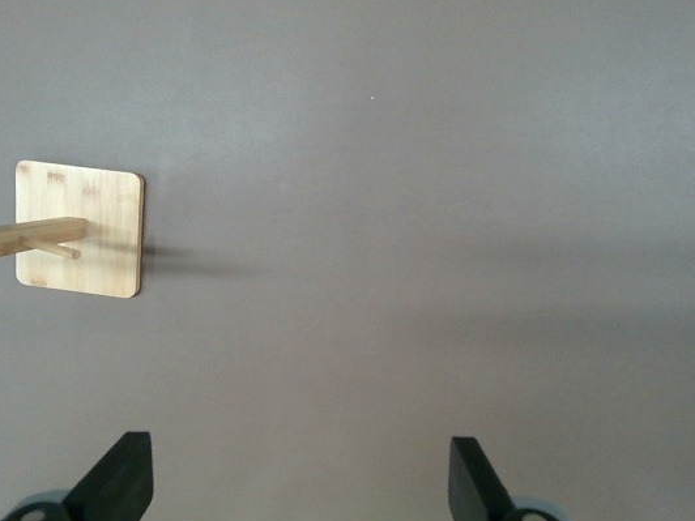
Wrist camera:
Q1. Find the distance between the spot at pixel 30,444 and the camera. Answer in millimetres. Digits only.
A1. 688

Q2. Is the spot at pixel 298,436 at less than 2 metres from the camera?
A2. yes

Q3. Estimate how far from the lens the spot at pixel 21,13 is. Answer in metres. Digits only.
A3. 0.598

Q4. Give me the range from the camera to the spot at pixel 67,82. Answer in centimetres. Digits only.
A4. 61.0

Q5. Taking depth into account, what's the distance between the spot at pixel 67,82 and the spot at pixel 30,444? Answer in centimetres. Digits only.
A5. 49.4

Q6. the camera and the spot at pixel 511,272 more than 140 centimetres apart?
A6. no

